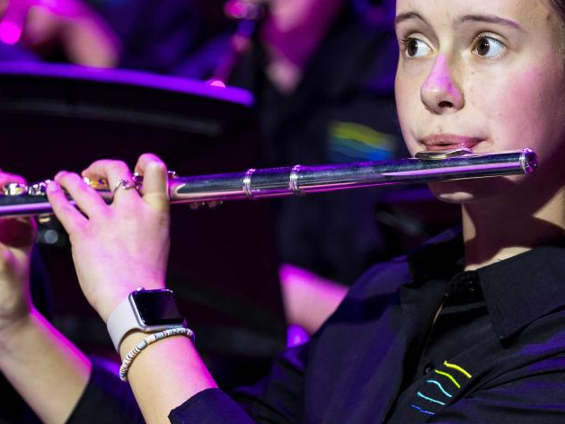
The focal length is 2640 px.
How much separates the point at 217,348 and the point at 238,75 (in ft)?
4.65

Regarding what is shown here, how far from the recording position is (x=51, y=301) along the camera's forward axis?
163 inches

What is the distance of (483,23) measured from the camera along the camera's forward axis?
296 centimetres

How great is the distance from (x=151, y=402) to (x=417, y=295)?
48 cm

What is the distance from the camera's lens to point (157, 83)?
13.4ft

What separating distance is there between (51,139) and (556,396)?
1.86 metres

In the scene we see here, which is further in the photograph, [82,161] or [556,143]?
[82,161]

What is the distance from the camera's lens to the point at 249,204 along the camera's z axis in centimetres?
427

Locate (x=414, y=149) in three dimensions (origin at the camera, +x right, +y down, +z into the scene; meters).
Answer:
(0.15, -0.07, 3.09)

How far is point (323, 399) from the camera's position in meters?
3.33

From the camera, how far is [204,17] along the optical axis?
8.94m

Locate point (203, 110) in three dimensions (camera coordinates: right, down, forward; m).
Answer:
(-0.12, -0.16, 4.14)

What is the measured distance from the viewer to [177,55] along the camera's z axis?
7636 mm

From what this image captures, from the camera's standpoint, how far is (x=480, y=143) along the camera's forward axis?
297 centimetres

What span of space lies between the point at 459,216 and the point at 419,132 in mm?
907

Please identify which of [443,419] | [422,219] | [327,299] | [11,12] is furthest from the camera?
[11,12]

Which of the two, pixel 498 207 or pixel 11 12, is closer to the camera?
pixel 498 207

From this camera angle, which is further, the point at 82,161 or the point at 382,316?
the point at 82,161

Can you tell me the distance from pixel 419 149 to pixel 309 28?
3.09m

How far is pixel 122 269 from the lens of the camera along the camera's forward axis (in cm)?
301

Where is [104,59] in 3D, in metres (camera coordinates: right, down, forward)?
(-0.48, -0.41, 7.09)

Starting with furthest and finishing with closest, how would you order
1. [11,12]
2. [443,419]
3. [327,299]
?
[11,12] > [327,299] > [443,419]

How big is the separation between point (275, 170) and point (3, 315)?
19.0 inches
